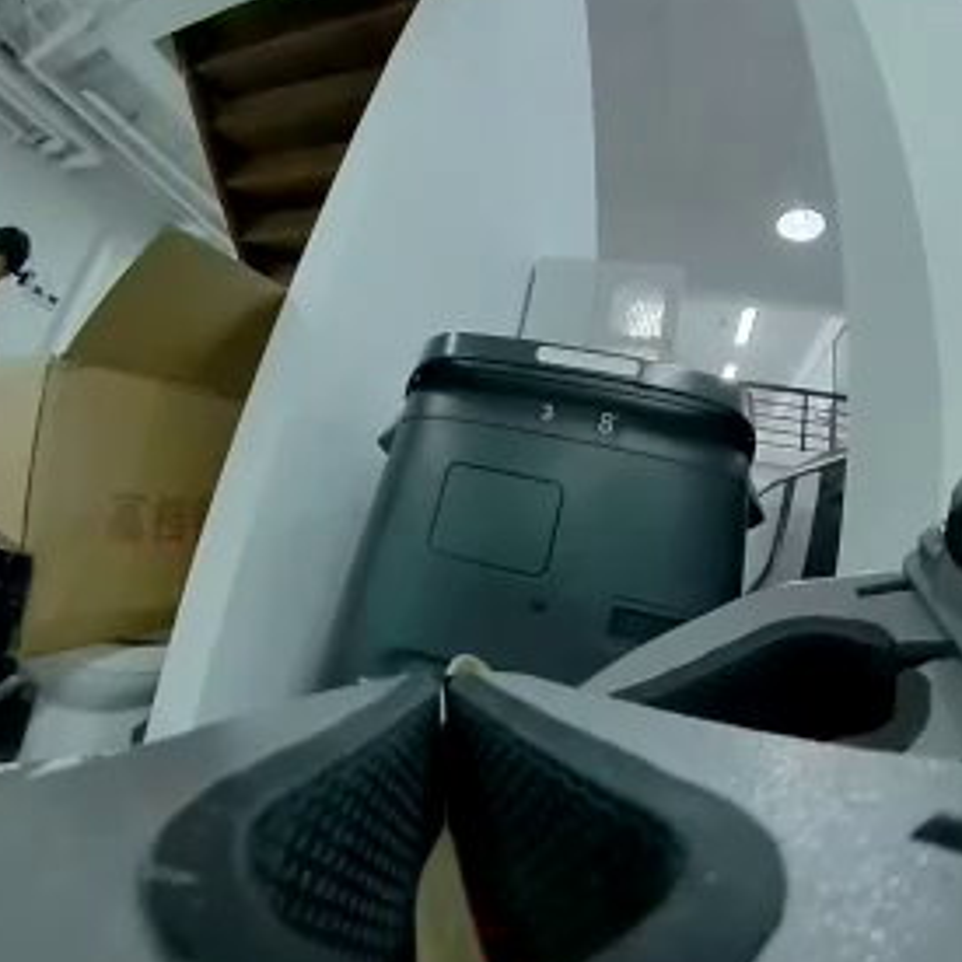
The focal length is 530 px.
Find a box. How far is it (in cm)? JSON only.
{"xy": [92, 453], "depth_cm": 74.3}
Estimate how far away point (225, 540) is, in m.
0.778
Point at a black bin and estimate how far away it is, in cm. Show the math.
Position in the image: (557, 508)
Edges: (374, 502), (741, 558)
Span in the image = √((741 − 374)² + (558 − 502)²) = 371 px
Actual span ≈ 50.4 cm
Distance = focal length × actual span / span in the image = 530 × 50.4 / 371 = 72.0 cm
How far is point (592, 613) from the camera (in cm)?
60.8
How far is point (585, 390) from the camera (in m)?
0.681
